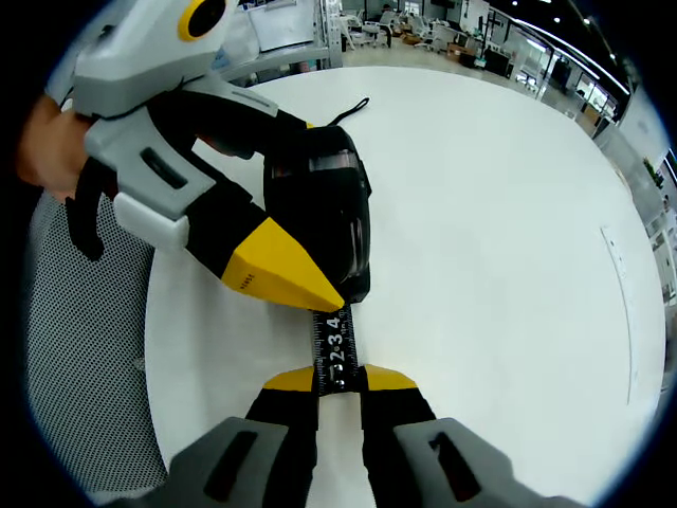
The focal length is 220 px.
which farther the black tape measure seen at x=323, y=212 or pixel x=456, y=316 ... pixel x=456, y=316
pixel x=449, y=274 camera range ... 145 mm
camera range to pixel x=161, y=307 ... 146 mm
